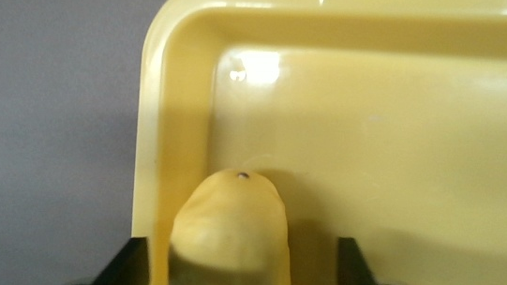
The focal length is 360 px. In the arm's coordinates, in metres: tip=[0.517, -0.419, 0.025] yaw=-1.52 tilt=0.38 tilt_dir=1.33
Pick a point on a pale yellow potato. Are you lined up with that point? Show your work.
Pale yellow potato: pixel (231, 264)
Going straight down, the gripper lands at: (243, 265)
Error right in the image ≈ -0.001 m
Error up in the image ≈ 0.003 m
Image right, in the arm's axes = (cos(yaw), sin(yaw)) = (cos(-1.52), sin(-1.52)) = (0.051, -0.999)
Image up, in the arm's axes = (-sin(yaw), cos(yaw)) = (0.999, 0.051)
Move = error right × image right + error up × image up = -0.001 × (0.051, -0.999) + 0.003 × (0.999, 0.051) = (0.003, 0.001) m
New position = tip + move = (0.517, -0.419) + (0.003, 0.001) = (0.520, -0.418) m
Distance to move = √(0.003² + 0.001²) = 0.003 m
Lined up (within 0.02 m)? 0.003 < 0.02, so yes
